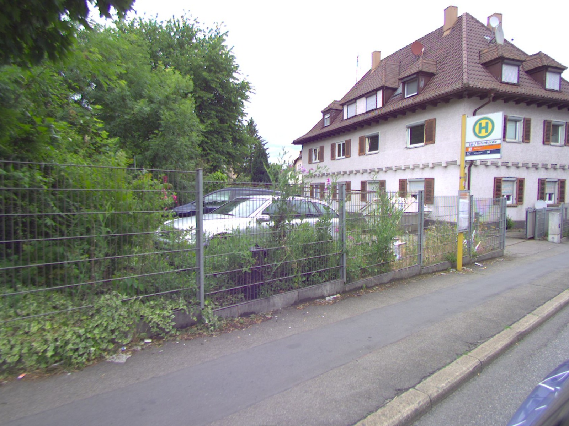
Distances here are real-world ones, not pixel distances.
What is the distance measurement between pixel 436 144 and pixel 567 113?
23.9ft

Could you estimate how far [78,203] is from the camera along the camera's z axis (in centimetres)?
410

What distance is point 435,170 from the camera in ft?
60.4

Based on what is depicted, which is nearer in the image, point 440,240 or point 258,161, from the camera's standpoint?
point 440,240

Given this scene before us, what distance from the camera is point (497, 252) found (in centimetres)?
1010

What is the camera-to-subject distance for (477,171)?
56.4 feet

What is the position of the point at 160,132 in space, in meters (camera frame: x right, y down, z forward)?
(-4.47, -2.79, 12.44)

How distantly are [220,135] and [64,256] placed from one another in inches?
996

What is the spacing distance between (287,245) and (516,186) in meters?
17.9

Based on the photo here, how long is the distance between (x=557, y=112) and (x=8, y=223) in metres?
23.2

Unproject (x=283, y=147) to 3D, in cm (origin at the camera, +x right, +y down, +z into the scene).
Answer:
(-1, -84, 465)

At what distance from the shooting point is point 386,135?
2164 cm

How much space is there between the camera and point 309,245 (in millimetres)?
5287

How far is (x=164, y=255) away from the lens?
505cm

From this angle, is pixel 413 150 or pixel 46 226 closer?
pixel 46 226

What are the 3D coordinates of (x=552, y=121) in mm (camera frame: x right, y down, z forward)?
(13579, -4483, 18585)

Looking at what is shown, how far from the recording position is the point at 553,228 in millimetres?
15182

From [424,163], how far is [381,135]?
160 inches

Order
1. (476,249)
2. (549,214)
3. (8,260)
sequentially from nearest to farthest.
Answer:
(8,260)
(476,249)
(549,214)

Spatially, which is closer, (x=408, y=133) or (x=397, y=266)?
(x=397, y=266)

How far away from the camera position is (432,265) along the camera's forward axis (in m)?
7.55

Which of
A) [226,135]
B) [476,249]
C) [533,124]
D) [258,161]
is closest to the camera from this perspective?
[476,249]

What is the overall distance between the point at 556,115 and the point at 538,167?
2690mm
